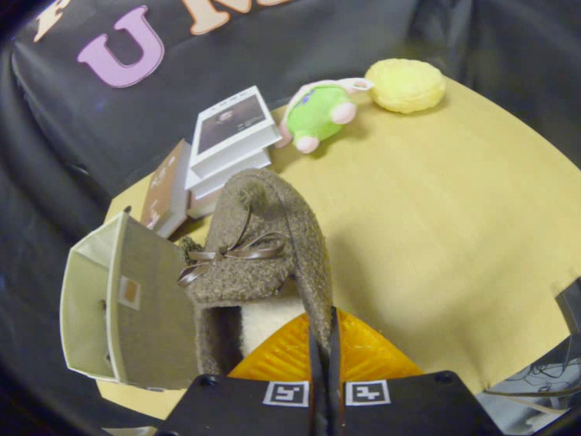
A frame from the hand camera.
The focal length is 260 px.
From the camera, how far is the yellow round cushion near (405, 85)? 15.3 inches
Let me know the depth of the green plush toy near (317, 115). 16.4 inches
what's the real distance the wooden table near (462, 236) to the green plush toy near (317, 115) 12.8 inches
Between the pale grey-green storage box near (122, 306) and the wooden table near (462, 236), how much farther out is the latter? 2.8 inches
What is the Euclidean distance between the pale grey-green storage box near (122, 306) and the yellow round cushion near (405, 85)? 23.2 inches
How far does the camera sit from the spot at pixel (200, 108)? 28.1 inches
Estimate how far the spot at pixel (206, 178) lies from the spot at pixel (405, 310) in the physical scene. 15.3 inches
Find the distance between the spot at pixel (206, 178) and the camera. 17.0 inches
